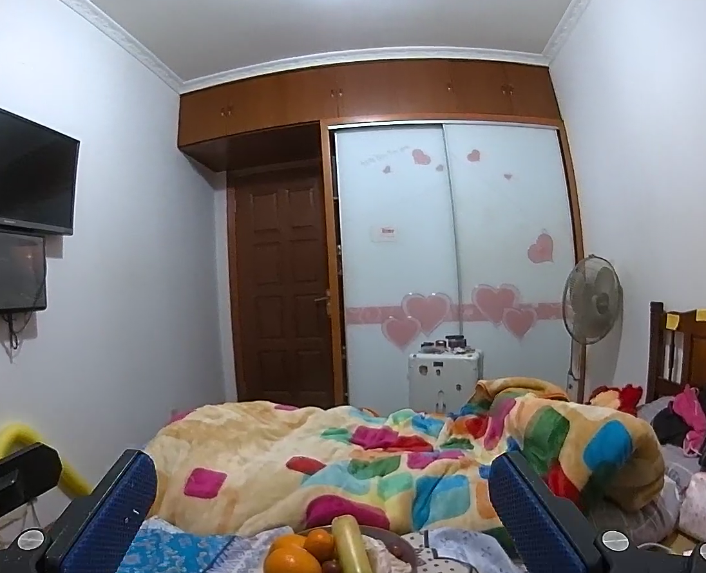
Operator: am i right that the spot at pixel 643,285 is further from camera than the spot at pixel 489,60
Robot: No
Operator: how far the spot at pixel 469,146 from the spot at pixel 643,285
Round it. Tell me briefly.
Robot: Looks like 1.3 m.
Operator: Please determine how far apart the spot at pixel 489,60 and the spot at pixel 292,516 are. Round it. Tell me briefly.
Robot: About 2.8 m apart.
Operator: Distance of the spot at pixel 292,516 from the lens? Round it. Tell me briefly.
Robot: Estimated at 0.6 m.
Operator: For my depth test, please say which of the spot at pixel 469,146 and the spot at pixel 274,316 is the farther object. Tell me briefly.
Robot: the spot at pixel 274,316
Operator: Report the depth value at the spot at pixel 224,376. Round it. Tell me briefly.
Robot: Close to 3.0 m.
Operator: Report the depth value at the spot at pixel 361,376. Round it. Tell me briefly.
Robot: 2.3 m from the camera.
